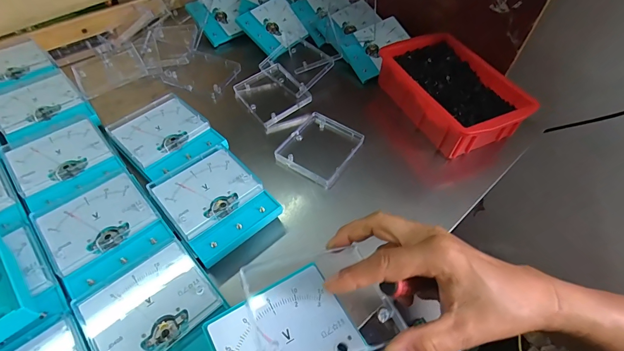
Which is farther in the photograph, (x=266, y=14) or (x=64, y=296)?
(x=266, y=14)

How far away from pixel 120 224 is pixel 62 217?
6.1 centimetres

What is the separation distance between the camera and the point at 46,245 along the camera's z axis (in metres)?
0.312

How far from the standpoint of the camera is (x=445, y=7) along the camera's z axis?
50.5 centimetres

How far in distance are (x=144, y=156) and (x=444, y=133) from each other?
0.375m

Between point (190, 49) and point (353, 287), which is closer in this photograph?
point (353, 287)

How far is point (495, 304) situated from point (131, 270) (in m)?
0.300

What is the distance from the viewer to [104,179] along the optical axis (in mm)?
363

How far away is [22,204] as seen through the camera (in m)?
0.341

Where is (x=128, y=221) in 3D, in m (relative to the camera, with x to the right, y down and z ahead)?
(-0.188, 0.047, 0.332)

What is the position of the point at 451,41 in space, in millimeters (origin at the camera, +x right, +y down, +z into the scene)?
(220, -211, 512)

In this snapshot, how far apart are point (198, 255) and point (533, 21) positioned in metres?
0.501

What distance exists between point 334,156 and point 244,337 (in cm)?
25.9

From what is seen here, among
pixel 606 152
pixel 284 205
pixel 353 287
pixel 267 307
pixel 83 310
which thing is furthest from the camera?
pixel 606 152

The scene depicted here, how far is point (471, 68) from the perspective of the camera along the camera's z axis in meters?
0.494

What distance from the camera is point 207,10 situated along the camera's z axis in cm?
58.5

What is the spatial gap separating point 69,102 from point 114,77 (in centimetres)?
10.1

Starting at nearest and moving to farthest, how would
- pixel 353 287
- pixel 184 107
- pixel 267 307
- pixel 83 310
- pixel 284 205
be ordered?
pixel 353 287 → pixel 267 307 → pixel 83 310 → pixel 284 205 → pixel 184 107

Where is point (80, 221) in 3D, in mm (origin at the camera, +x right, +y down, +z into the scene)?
(-235, 47, 330)

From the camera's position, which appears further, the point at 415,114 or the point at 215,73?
the point at 215,73

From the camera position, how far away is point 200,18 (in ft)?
1.890

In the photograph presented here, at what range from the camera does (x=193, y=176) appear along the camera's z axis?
368mm

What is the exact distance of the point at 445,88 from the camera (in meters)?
0.477
